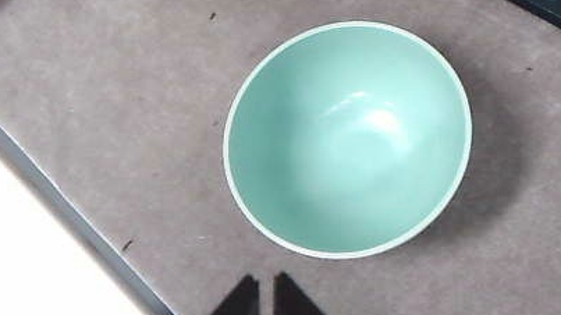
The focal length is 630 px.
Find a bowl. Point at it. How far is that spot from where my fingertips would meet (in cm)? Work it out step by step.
Where the fingertips would meet: at (268, 295), depth ≈ 12.3 cm
Bowl: at (350, 124), depth ≈ 35.4 cm
Ahead = object depth − fingertip depth = 35.4 − 12.3 = 23.1 cm
Right of the fingertips ≈ 4.8 cm
Down from the fingertips ≈ -4.1 cm
Total distance = √(ahead² + right² + down²) = √(23.1² + 4.8² + (-4.1)²) = 23.9 cm
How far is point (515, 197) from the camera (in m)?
0.317
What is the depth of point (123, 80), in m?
0.422
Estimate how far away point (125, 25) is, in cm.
43.7
